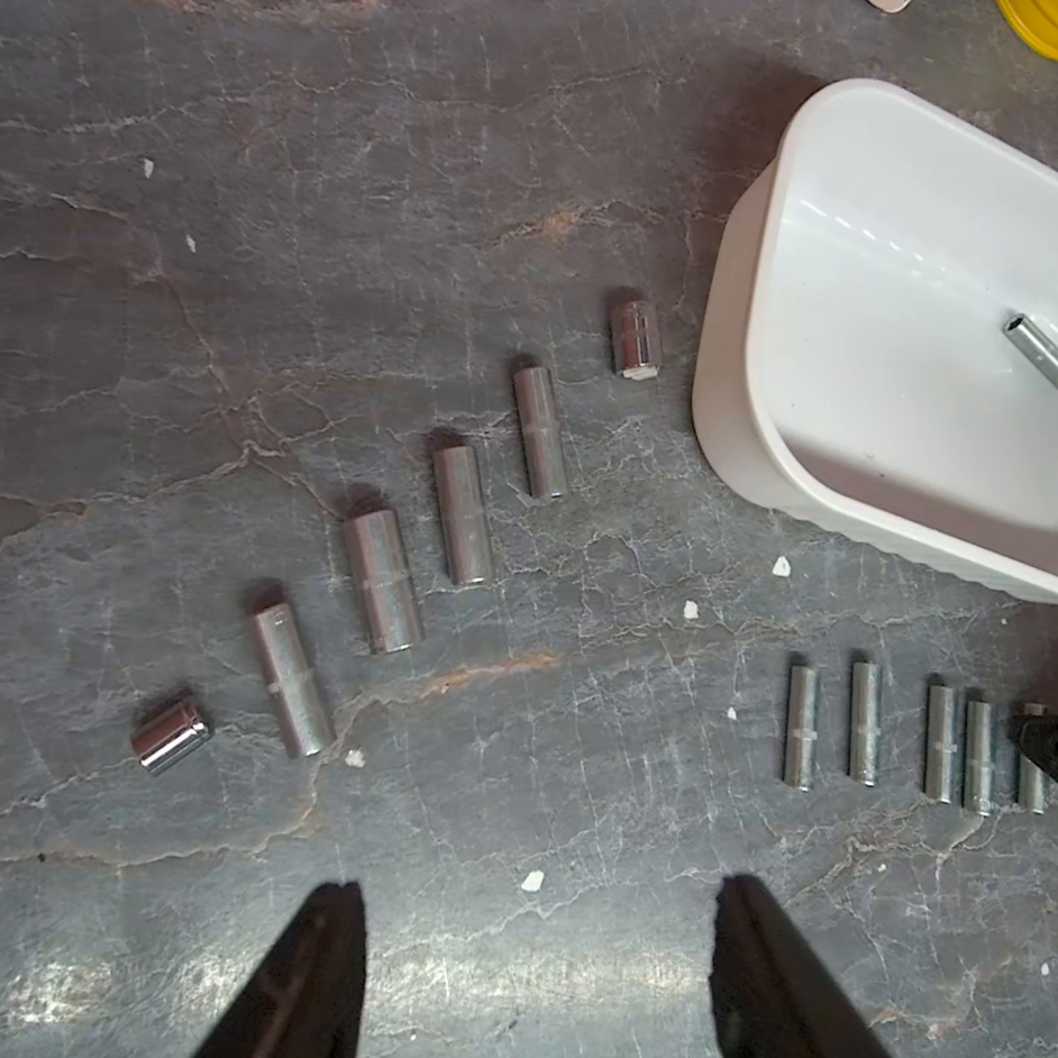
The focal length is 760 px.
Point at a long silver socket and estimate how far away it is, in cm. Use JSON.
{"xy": [376, 532], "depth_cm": 26.4}
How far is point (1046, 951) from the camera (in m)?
0.349
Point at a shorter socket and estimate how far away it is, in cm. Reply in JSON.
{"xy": [534, 383], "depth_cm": 29.5}
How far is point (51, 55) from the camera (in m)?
0.267
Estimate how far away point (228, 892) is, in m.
0.251
